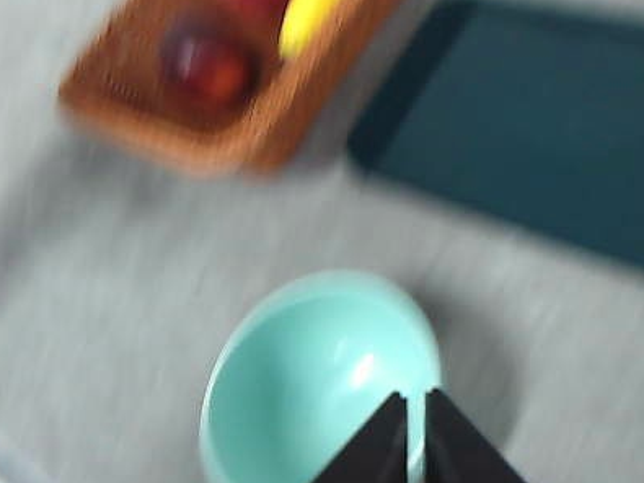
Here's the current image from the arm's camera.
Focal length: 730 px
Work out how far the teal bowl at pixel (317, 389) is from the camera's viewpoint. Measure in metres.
0.408m

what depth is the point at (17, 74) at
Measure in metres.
0.683m

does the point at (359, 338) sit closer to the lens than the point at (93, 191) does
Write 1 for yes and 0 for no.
1

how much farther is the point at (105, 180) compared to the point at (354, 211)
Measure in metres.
0.112m

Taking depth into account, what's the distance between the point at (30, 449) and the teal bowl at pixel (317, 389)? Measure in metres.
0.191m

